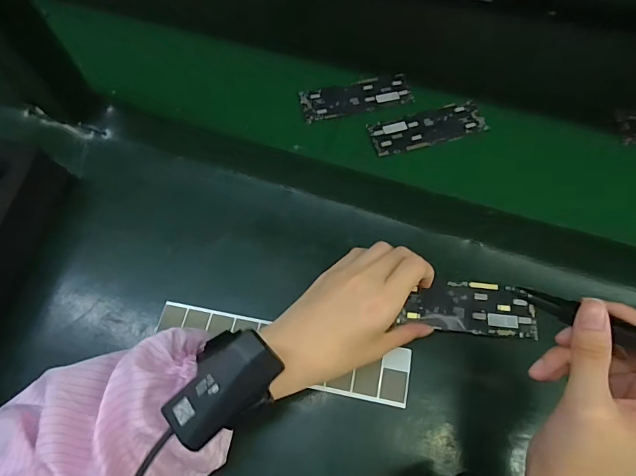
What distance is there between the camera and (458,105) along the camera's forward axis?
44.7 cm

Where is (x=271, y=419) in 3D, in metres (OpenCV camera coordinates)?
(-0.038, 0.148, 0.336)

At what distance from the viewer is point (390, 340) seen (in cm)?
30.9

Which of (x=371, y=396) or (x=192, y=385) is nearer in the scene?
(x=192, y=385)

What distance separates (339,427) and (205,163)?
27.9 centimetres

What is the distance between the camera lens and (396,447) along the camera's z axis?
0.32 m

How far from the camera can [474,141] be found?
0.43 meters

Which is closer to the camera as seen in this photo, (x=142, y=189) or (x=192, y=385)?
(x=192, y=385)

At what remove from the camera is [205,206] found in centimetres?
40.1

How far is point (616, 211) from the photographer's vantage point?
383 millimetres

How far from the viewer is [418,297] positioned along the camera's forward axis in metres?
0.35

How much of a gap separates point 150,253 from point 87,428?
171 mm

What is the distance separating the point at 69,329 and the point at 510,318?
0.38 m

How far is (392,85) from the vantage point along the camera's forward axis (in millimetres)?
460

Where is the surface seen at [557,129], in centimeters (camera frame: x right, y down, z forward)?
(24.6, -11.2, 42.2)

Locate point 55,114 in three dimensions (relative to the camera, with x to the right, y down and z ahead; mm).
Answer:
(-280, -132, 438)

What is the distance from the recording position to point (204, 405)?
0.759ft

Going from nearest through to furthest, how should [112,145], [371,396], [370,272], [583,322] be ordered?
[583,322] < [370,272] < [371,396] < [112,145]

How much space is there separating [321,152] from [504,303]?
0.748ft

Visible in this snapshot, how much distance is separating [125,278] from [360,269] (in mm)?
222

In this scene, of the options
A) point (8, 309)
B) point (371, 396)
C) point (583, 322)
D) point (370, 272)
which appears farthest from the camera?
point (8, 309)

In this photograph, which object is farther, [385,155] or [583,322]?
[385,155]

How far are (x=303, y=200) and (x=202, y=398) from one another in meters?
0.22
